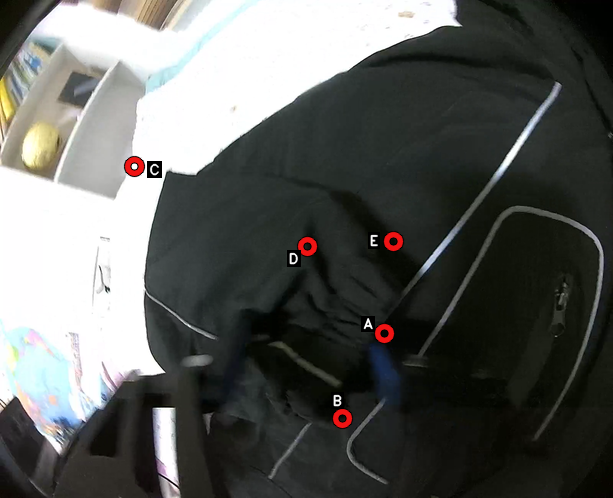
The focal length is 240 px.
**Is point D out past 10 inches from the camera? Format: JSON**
{"estimate": false}

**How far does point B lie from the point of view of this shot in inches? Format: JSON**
{"estimate_in": 3.5}

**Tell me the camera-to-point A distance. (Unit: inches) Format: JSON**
{"estimate_in": 3.8}

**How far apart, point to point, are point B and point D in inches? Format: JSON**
{"estimate_in": 3.2}

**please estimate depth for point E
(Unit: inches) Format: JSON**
{"estimate_in": 3.8}

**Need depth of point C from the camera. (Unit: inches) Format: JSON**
{"estimate_in": 11.8}

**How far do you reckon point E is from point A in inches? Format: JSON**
{"estimate_in": 1.6}

